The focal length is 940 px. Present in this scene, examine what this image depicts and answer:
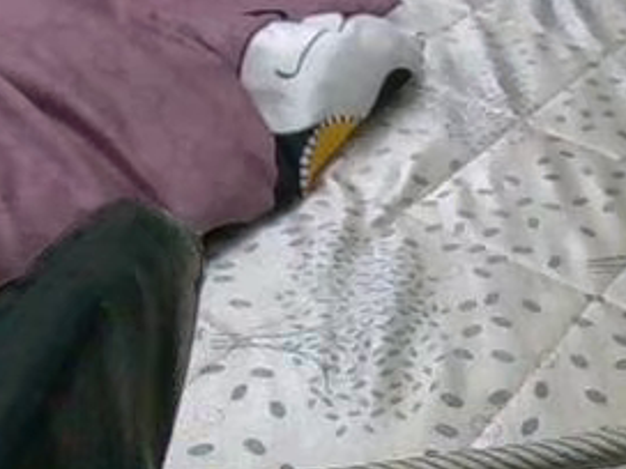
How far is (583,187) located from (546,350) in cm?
11.2

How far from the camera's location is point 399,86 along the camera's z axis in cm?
49.5

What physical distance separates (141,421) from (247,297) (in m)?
0.30

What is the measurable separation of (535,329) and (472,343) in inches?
1.04

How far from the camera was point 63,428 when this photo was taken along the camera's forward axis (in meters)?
0.07

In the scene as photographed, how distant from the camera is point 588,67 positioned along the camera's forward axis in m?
0.52

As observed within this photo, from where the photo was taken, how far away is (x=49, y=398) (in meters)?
0.07

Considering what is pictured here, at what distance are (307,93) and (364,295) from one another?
10.9 cm

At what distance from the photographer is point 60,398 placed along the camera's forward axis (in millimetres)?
68

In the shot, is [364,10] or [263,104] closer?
[263,104]

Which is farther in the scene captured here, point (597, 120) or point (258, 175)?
point (597, 120)

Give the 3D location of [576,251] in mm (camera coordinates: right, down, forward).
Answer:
(113, 8, 393)

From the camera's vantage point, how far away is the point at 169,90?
400 millimetres

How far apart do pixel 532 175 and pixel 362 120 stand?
95 millimetres

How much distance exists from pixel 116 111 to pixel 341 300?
0.380 ft

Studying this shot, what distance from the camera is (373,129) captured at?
47.6 centimetres

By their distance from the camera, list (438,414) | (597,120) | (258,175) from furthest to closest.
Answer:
(597,120) > (258,175) > (438,414)

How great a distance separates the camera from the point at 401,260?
1.292 ft

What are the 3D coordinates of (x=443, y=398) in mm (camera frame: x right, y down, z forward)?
(47, 59, 333)

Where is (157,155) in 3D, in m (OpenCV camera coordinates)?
(-0.061, -0.032, 0.383)

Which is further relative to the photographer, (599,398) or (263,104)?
(263,104)

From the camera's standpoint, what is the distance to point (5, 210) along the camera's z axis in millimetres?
335

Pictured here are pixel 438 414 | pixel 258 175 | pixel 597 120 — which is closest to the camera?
pixel 438 414
